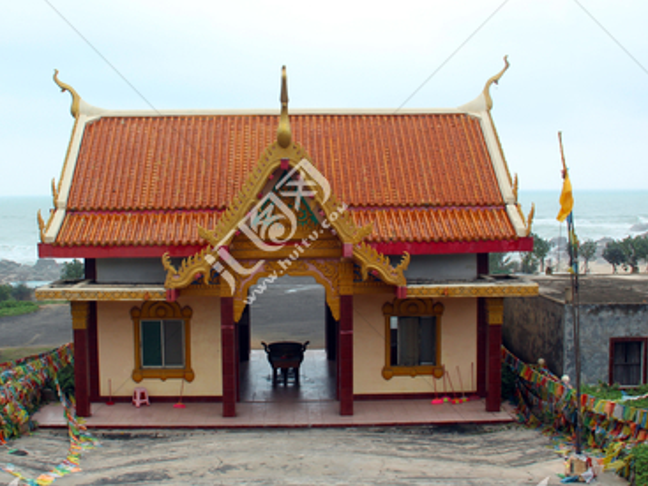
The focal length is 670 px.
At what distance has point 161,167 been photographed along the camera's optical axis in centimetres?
1717

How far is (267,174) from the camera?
1372 centimetres

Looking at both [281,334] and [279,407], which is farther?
[281,334]

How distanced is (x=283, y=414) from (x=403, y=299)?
13.1ft

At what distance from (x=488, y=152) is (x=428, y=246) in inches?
147

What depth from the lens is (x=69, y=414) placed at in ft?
48.5

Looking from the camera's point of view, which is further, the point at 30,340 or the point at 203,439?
the point at 30,340

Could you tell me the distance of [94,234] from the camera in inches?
611

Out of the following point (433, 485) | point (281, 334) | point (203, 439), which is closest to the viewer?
point (433, 485)

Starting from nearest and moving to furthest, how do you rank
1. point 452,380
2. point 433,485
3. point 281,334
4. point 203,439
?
point 433,485
point 203,439
point 452,380
point 281,334

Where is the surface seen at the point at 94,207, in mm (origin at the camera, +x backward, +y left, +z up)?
(-16116, 5667, 874)

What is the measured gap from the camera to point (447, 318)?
55.0 ft

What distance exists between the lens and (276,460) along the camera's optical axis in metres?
12.2

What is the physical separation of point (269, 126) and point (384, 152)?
3.24 meters

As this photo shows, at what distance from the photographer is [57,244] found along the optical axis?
15205mm

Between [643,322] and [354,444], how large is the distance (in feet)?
25.5

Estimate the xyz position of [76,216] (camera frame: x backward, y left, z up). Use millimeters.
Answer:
(-15951, 6051, 650)

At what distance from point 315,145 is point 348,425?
734 cm

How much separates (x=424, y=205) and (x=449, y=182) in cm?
103

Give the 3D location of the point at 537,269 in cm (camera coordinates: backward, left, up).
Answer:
(-4769, -1479, -182)

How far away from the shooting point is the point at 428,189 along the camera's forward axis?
675 inches

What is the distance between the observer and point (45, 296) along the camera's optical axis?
48.1 feet

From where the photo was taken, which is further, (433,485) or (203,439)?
(203,439)
